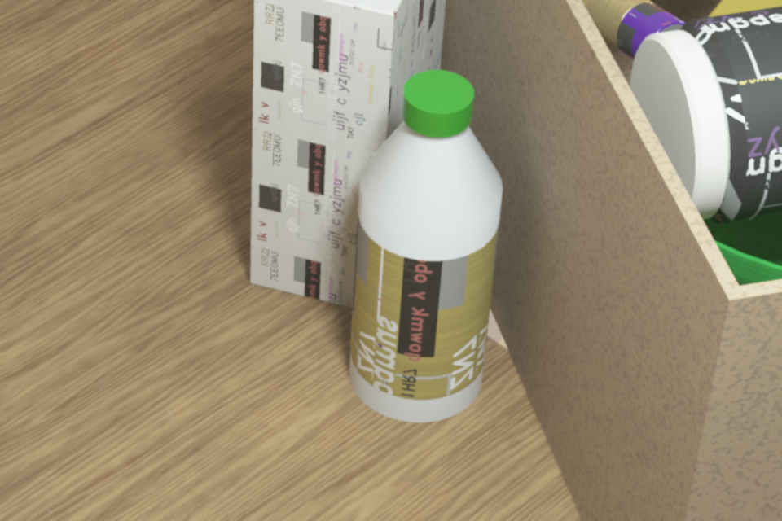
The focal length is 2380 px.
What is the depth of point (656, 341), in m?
0.93
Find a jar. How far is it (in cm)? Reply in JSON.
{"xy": [718, 110], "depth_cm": 95.5}
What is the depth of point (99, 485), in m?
1.06
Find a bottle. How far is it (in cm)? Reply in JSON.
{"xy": [425, 257], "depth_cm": 103.3}
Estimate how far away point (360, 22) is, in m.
1.04
